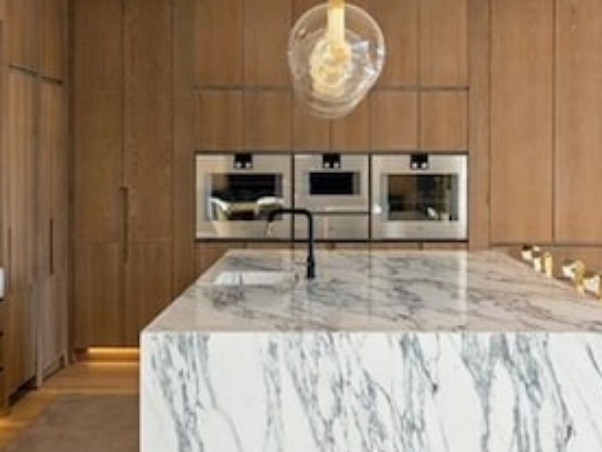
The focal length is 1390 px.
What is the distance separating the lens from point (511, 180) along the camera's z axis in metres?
9.18

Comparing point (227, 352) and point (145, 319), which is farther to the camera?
point (145, 319)

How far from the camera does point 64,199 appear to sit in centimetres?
903

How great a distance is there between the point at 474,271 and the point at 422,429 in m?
2.07

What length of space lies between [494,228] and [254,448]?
18.1 ft

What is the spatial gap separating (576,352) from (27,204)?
462 cm

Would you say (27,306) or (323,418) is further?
(27,306)

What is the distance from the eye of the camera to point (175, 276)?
30.2 ft

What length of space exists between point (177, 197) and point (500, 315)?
515 centimetres

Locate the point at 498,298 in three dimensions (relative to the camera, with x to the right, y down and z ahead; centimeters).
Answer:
(68, 25, 477)

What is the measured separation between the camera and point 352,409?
3917 millimetres

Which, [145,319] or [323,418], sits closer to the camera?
[323,418]

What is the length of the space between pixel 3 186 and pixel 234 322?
340cm

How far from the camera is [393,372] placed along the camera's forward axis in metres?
3.91

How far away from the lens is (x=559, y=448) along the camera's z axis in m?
3.92

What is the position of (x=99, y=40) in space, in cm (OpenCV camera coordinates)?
(-132, -121, 912)

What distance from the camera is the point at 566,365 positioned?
3890 mm

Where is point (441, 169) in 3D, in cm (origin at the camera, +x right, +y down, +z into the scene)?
(93, -38, 919)

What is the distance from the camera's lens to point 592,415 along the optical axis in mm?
3905

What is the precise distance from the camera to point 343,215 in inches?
361

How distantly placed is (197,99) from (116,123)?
551 mm
